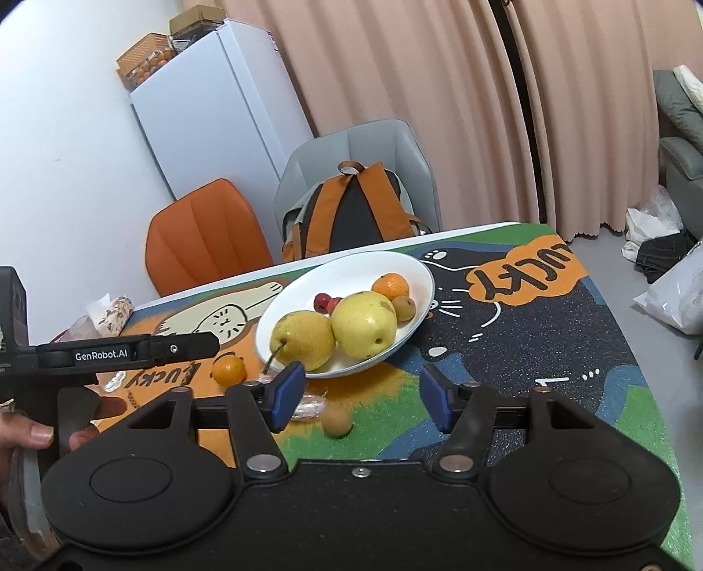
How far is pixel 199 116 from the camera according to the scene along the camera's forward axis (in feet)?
3.26

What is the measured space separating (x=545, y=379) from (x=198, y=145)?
1299mm

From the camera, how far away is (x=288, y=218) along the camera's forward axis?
2.951 ft

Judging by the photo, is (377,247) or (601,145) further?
(601,145)

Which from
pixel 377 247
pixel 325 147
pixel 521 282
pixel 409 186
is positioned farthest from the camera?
pixel 325 147

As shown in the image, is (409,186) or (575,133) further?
(575,133)

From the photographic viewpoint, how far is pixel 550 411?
78mm

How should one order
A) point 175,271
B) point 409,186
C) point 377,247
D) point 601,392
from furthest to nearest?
point 175,271, point 409,186, point 377,247, point 601,392

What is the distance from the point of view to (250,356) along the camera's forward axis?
1.322ft

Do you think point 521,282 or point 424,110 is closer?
point 521,282

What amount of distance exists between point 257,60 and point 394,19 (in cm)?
62.8

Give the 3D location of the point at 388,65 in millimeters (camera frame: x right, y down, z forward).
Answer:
(119, -998, 1211)

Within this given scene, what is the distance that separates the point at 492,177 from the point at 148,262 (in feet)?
5.17

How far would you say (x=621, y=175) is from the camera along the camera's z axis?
4.125ft

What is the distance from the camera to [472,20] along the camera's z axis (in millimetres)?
990

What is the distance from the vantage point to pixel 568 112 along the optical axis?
3.734 feet

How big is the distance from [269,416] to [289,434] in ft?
0.72

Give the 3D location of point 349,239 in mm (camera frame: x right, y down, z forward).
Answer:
(-29, -116, 759)

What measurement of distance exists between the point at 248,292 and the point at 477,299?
38.8 cm

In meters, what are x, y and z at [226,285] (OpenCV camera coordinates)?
(-0.271, -0.008, 0.620)

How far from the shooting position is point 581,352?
24.3 cm

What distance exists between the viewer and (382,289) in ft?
1.18

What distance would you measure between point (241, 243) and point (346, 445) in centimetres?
101.4
